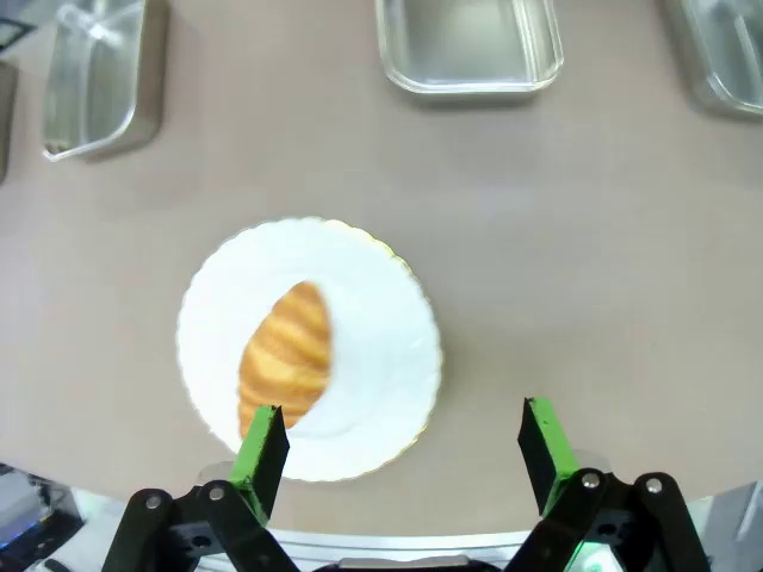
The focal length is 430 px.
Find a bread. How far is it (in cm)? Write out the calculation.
Pixel: (284, 370)
Endpoints: (242, 358), (329, 361)
Size in the image = sqrt((329 - 242)^2 + (361 - 358)^2) = 87 px
True size: about 6.7 cm
Distance from the camera = focal length * true size / size in the image = 430 * 6.7 / 87 = 33.1 cm
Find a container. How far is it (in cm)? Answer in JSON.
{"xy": [104, 95], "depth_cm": 34.4}
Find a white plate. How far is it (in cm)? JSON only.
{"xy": [374, 405], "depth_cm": 34.0}
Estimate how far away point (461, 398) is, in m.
0.34
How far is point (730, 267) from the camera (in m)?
0.30
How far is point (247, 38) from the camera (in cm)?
32.8
